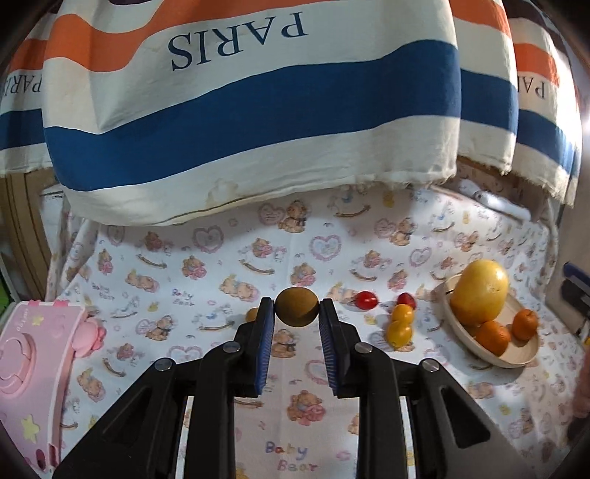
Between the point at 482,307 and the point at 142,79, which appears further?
the point at 482,307

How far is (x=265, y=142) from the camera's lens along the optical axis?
0.162 metres

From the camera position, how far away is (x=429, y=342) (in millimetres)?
212

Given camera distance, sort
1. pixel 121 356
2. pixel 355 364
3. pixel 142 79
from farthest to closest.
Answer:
pixel 121 356, pixel 142 79, pixel 355 364

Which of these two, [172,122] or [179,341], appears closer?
[172,122]

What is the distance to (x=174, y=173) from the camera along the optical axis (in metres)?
0.164

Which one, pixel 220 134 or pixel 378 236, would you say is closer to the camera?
pixel 220 134

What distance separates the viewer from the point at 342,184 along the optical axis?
0.182 meters

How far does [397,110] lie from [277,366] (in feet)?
0.766

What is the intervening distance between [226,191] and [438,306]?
30.9 centimetres

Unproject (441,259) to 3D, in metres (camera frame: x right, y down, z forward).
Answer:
(0.213, 0.020, 0.276)

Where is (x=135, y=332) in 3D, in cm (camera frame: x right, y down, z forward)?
(-17.7, 9.7, 19.4)

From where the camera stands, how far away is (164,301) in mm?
242

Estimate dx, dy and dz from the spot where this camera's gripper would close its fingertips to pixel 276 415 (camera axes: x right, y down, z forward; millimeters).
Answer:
(-13, 99, 11)

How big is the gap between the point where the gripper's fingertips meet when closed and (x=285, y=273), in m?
0.137

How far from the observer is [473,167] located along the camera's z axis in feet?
1.130

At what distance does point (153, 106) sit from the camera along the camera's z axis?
0.462 feet

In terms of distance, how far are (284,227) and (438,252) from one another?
0.214 metres

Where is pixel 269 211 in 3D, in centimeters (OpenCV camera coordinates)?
(-2.5, -3.6, 23.4)

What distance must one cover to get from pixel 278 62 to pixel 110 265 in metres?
0.298

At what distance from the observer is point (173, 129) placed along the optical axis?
15.4cm

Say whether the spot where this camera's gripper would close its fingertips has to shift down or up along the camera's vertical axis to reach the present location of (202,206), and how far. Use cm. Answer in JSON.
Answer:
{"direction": "up", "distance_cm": 6.7}

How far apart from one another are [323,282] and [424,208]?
6.09 inches

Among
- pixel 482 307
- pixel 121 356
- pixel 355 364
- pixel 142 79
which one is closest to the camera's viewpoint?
pixel 355 364

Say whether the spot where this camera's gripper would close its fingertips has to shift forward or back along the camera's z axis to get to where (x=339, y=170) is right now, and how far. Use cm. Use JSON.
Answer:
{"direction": "forward", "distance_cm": 4.7}

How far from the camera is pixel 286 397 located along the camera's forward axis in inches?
6.22

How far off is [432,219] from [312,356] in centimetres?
21.4
